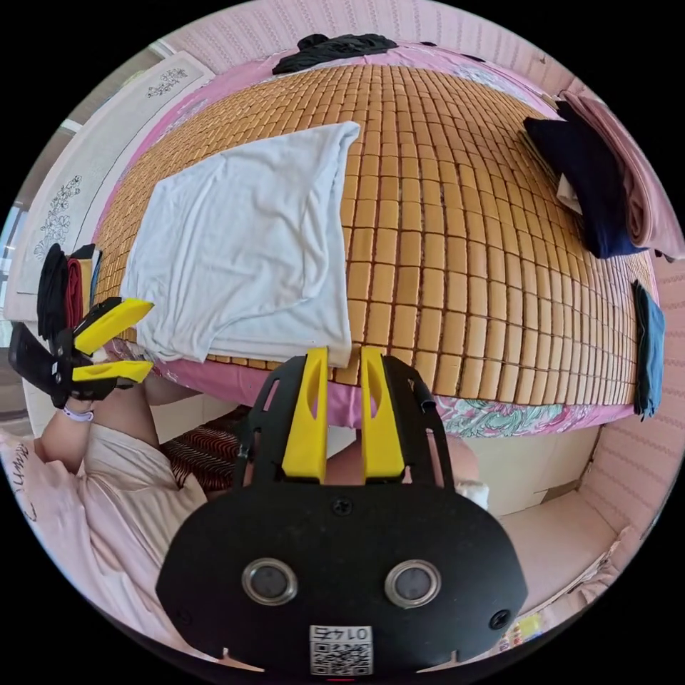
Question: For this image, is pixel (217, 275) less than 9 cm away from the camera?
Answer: nope

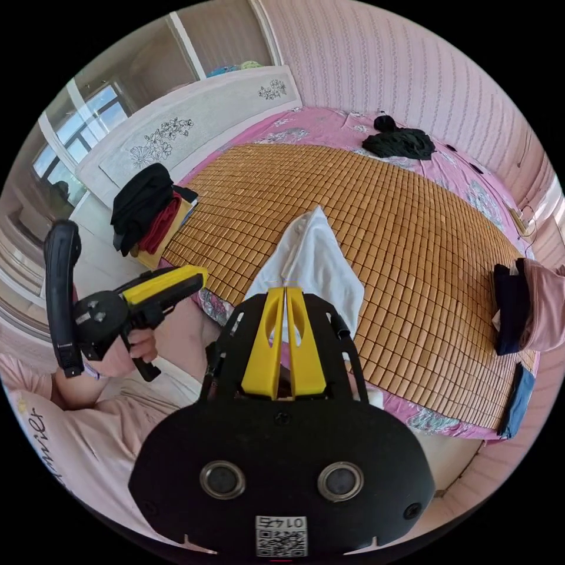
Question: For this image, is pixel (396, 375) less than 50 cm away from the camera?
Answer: yep

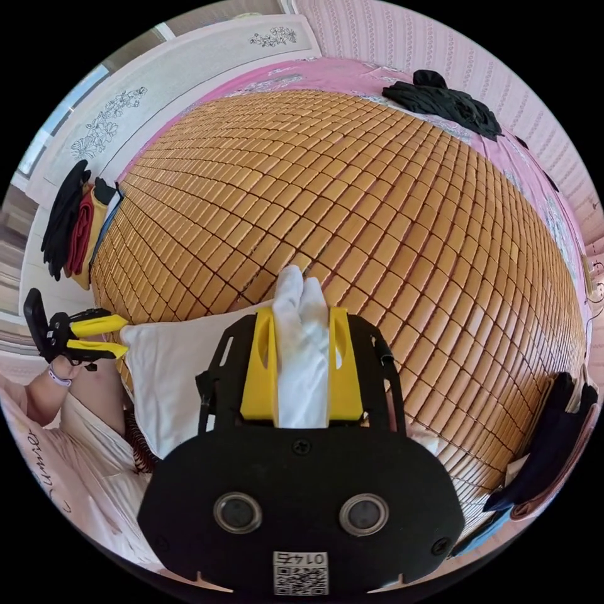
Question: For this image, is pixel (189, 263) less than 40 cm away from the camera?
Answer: yep

